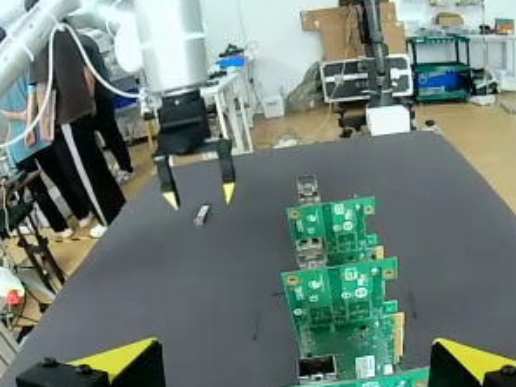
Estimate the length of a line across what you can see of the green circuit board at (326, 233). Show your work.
Real size ≈ 5.7 cm
Edge pixels: (292, 237), (366, 229)
Size in the image = √((366 - 292)² + (237 - 229)²) = 74 px
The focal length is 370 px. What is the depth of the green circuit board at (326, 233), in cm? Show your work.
Distance = focal length · real size / size in the image = 370 · 5.7 / 74 = 28.5 cm
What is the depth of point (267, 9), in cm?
346.9
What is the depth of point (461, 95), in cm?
352.4
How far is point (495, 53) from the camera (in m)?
3.662
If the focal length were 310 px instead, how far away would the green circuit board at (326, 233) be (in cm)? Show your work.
Distance = focal length · real size / size in the image = 310 · 5.7 / 74 = 23.9 cm
